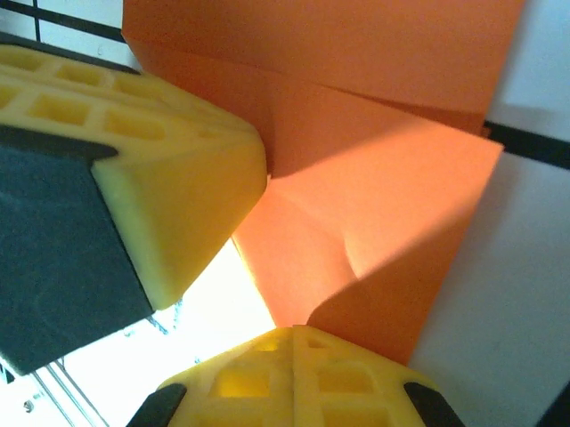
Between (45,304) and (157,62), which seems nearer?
(45,304)

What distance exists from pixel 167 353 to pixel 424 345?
0.333ft

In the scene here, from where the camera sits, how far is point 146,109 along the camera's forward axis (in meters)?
0.070

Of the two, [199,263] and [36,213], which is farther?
[199,263]

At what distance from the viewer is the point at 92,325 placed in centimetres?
6.8

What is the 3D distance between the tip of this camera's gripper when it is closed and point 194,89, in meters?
0.074

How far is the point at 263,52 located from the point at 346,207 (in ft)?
0.131

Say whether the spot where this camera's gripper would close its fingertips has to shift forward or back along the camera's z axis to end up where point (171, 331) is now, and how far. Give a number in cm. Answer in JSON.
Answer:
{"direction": "forward", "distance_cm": 3.8}

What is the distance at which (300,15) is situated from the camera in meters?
0.072

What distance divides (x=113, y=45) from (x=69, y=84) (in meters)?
0.055

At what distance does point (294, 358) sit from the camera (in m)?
0.073

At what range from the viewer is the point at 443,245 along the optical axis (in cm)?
6.5

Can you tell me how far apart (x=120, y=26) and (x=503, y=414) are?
0.467 feet

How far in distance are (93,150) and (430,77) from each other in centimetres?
5.6

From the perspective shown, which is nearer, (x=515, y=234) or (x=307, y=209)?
(x=515, y=234)

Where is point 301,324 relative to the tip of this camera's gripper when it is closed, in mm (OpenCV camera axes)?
(2, -7, -2)

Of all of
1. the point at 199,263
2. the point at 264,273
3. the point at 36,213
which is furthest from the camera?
the point at 264,273

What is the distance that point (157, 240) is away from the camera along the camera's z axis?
2.41 inches

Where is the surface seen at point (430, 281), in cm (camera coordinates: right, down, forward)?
(2.8, 1.2, 6.8)

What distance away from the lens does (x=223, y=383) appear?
0.233 ft

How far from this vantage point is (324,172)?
7.7 cm

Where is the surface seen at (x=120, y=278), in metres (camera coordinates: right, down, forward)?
(-0.030, 0.011, 0.063)

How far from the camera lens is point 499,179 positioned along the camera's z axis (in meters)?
0.059

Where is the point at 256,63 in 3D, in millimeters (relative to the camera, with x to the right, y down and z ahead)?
(-7, -36, 81)

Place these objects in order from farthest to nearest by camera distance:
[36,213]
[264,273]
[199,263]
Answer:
1. [264,273]
2. [199,263]
3. [36,213]

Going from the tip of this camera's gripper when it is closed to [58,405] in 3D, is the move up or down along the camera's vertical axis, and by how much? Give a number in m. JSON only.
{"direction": "down", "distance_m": 0.097}

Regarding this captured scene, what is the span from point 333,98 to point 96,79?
2.13 inches
